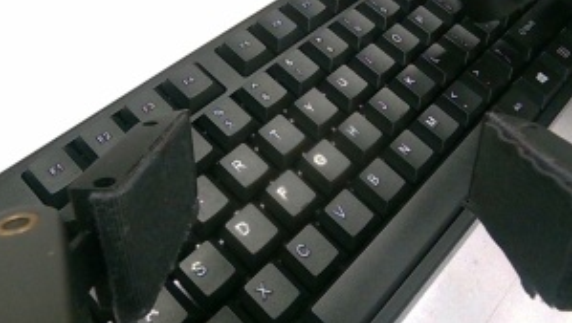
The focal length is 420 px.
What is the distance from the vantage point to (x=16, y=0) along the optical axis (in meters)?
0.20

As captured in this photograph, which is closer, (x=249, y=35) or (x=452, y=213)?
(x=452, y=213)

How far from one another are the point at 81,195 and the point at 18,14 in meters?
0.17

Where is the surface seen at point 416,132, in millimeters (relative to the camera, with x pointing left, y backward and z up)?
(-53, -167, 12)

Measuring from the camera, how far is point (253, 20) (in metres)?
0.19

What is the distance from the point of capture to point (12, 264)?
0.07 metres

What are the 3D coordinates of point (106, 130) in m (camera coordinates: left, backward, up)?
(0.064, -0.151, 0.011)

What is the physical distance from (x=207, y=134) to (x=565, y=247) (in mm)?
120

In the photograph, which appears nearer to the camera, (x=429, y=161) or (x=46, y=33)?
(x=429, y=161)

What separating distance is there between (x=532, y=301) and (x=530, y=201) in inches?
3.66

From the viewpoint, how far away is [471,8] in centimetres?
16.3

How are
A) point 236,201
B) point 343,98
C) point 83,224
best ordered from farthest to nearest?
point 343,98 > point 236,201 > point 83,224

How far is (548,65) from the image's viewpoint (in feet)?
0.61

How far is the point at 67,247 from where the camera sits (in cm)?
7.0

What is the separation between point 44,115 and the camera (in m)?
0.17

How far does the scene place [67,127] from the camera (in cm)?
17.1

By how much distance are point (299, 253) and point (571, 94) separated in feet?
0.49

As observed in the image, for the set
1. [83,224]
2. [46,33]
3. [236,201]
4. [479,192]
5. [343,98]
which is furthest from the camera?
[46,33]

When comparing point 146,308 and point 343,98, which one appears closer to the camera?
point 146,308

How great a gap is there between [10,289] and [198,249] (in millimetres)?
74

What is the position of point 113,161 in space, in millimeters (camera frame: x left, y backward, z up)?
(34, -84, 0)

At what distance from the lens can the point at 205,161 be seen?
15.0 cm

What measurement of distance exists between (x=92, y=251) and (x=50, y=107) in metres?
0.12
